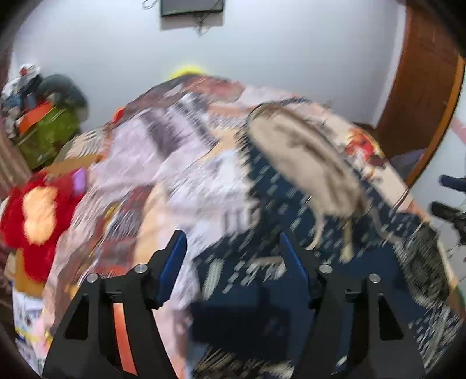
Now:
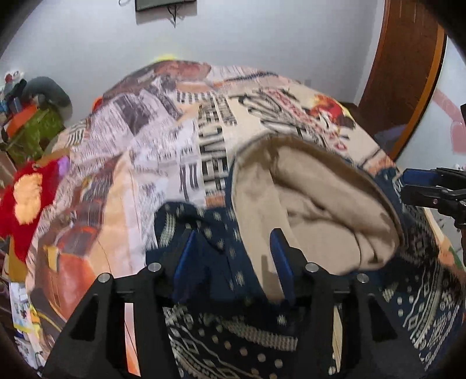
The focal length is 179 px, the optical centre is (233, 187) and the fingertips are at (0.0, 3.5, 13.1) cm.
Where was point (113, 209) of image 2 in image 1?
[145, 251]
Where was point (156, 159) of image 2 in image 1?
[197, 199]
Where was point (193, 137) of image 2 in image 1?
[237, 177]
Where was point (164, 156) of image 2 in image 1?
[207, 198]
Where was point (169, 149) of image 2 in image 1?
[212, 191]
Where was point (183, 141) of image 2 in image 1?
[227, 182]
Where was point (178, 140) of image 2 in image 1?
[220, 180]
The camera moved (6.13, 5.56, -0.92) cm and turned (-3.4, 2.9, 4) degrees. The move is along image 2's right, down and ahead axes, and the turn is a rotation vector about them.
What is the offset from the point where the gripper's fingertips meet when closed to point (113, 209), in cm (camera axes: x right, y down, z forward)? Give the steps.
Match in image 1: (145, 251)
Lens distortion: too large to triangulate
Depth: about 24.7 cm
Right of the camera: about -19.9 cm
Down from the camera: about 3.6 cm
Offset = (right, down, depth) - fingertips = (-19.9, 3.6, 24.7) - (0.0, 3.5, 13.1) = (-19.9, 0.1, 11.6) cm
Between the fingers? no
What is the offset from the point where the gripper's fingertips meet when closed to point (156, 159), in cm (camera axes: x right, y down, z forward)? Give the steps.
Match in image 1: (197, 199)
Lens distortion: too large to triangulate
Depth: about 28.1 cm
Right of the camera: about -13.2 cm
Down from the camera: about -4.9 cm
Offset = (right, down, depth) - fingertips = (-13.2, -4.9, 28.1) - (0.0, 3.5, 13.1) = (-13.2, -8.4, 15.0) cm
Between the fingers? no
